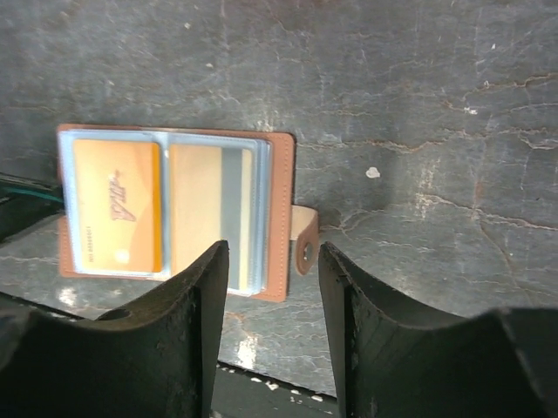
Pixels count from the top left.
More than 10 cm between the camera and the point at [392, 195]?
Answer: Yes
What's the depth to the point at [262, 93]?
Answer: 19.4 cm
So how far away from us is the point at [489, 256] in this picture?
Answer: 18.0 cm
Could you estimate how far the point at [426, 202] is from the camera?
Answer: 18.3 cm
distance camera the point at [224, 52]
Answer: 19.5 cm
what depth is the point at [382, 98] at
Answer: 17.8 cm
